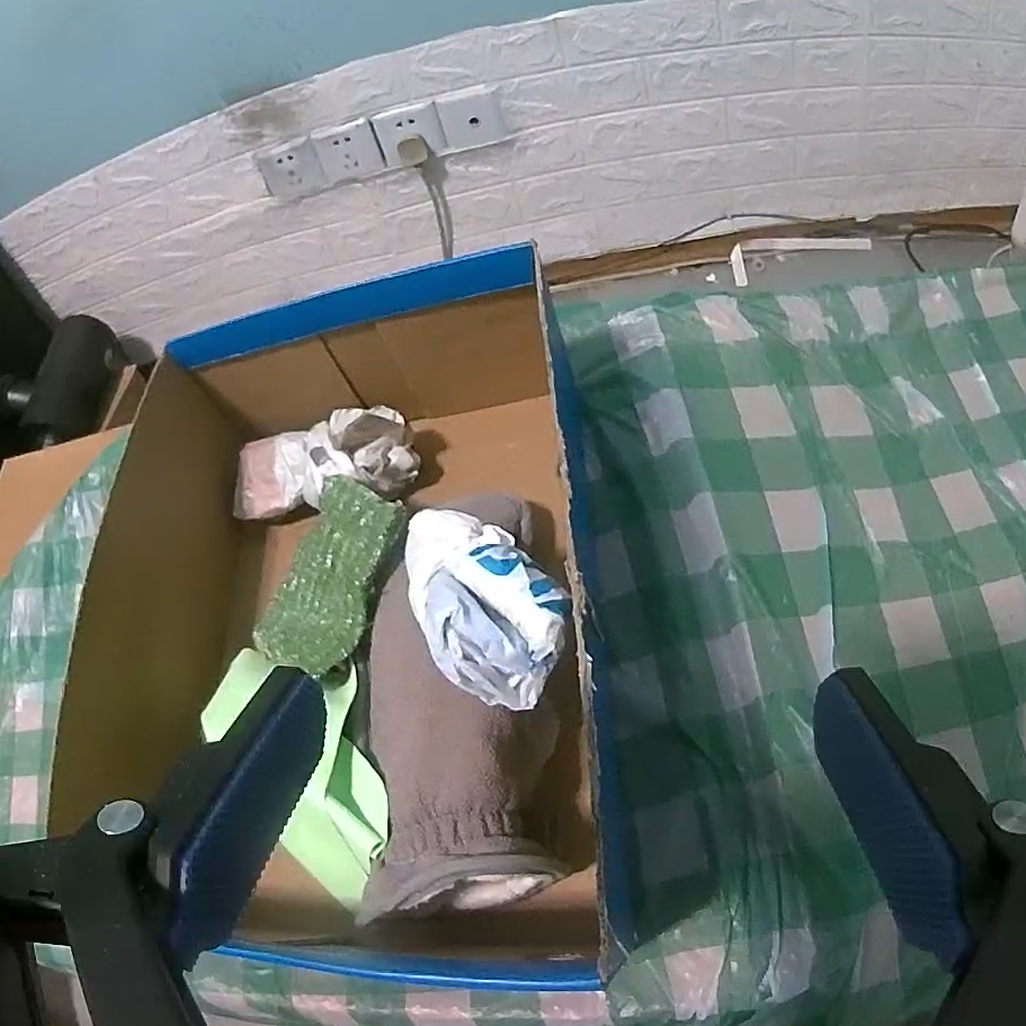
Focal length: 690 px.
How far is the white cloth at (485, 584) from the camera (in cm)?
24.5
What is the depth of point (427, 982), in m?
0.155
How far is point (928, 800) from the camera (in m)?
0.073
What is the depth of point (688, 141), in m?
0.834
